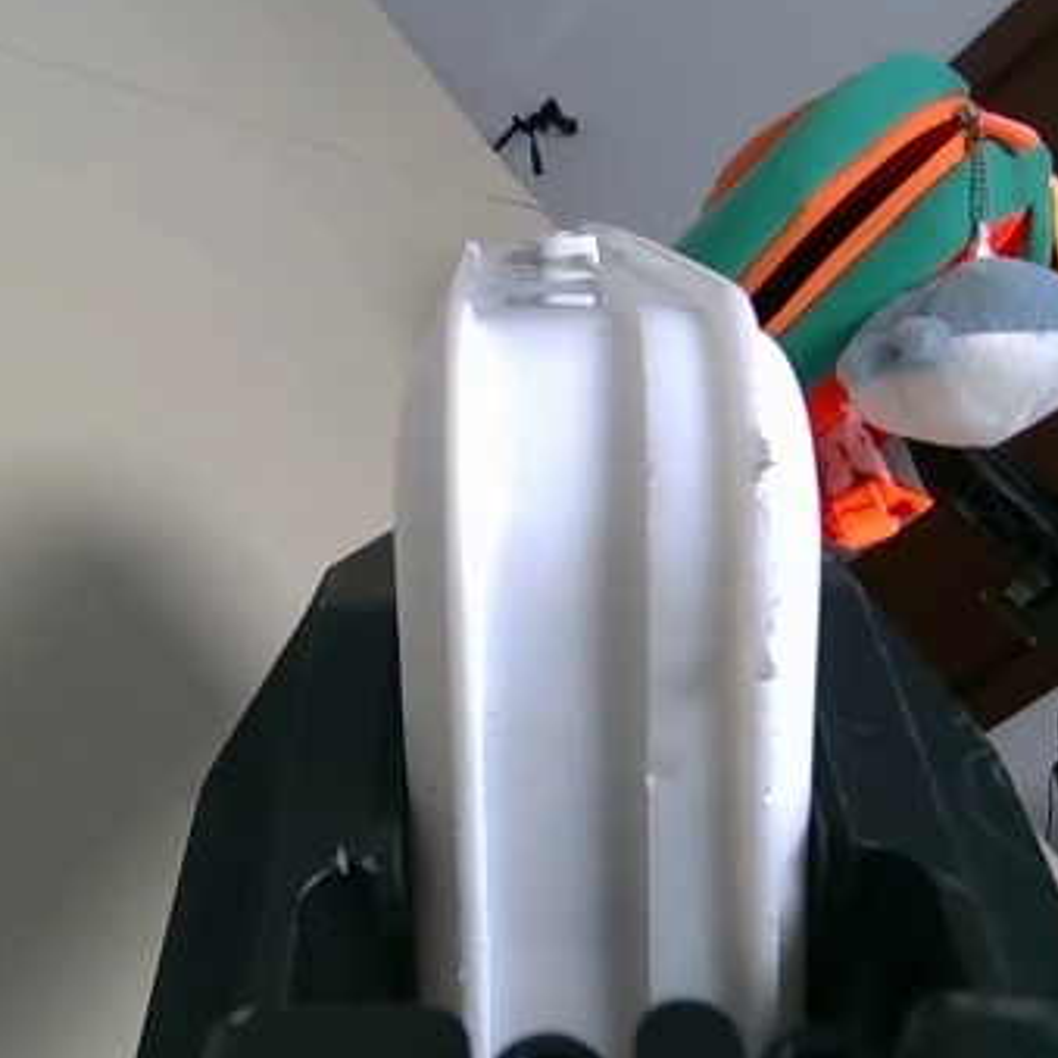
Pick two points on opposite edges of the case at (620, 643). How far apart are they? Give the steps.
True span: about 2.8 cm
Opposite edges: (399, 649), (814, 639)
Span in the image = sqrt((814 - 399)^2 + (649 - 639)^2) = 415 px
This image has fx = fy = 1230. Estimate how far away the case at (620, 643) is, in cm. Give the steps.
Depth = focal length * true span / span in the image = 1230 * 2.8 / 415 = 8.3 cm
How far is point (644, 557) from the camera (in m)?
0.082
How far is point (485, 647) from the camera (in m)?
0.083
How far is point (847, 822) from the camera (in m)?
0.082
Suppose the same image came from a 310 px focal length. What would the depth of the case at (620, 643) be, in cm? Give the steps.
Depth = focal length * true span / span in the image = 310 * 2.8 / 415 = 2.1 cm
